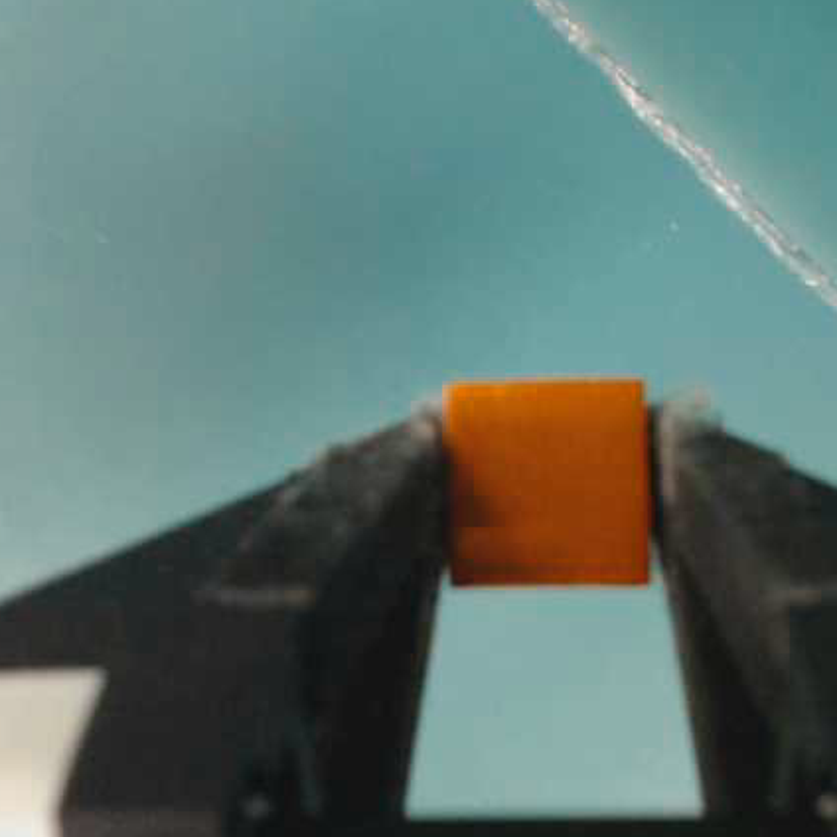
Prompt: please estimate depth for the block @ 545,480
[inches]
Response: 5.5 inches

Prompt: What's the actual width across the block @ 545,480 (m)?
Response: 0.022 meters

